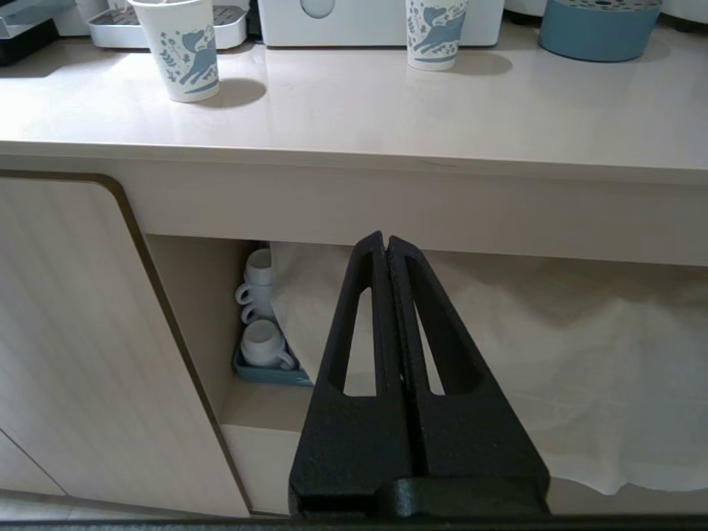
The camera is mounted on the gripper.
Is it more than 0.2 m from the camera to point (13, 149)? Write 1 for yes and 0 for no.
1

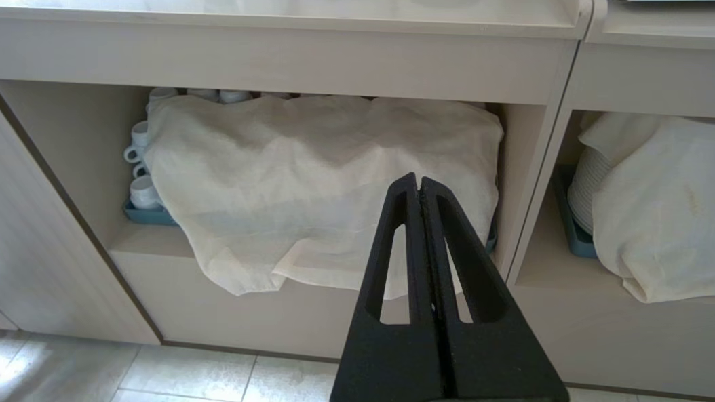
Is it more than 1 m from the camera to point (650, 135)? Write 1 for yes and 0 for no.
0

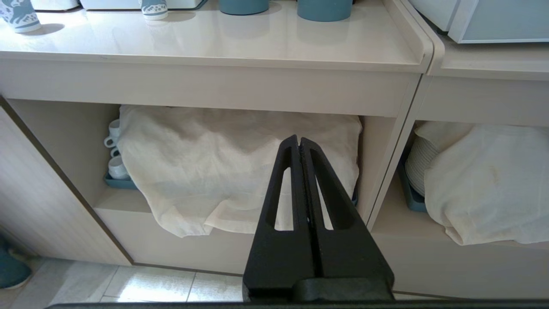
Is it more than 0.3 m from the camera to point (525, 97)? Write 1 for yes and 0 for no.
1

